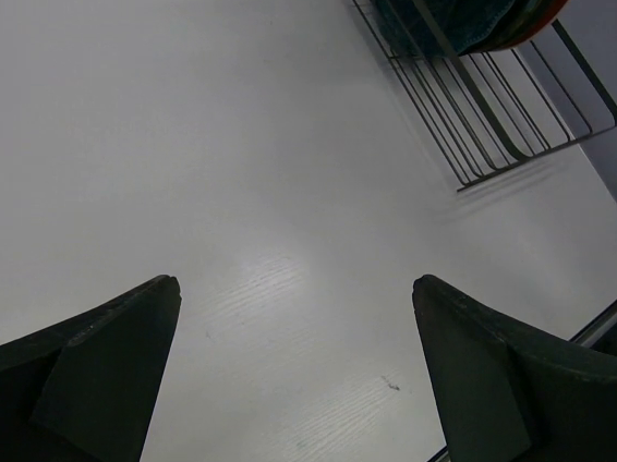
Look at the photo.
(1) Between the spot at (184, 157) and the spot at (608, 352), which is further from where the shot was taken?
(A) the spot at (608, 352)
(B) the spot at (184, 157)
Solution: A
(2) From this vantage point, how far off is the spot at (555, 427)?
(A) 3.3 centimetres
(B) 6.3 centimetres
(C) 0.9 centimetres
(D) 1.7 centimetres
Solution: B
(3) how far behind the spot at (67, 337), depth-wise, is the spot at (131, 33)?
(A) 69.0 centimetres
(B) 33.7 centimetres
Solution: B
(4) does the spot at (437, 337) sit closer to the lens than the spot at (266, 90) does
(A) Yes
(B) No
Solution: A
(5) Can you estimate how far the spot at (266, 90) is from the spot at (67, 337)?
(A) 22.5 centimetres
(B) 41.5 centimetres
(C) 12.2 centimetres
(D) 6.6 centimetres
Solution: B
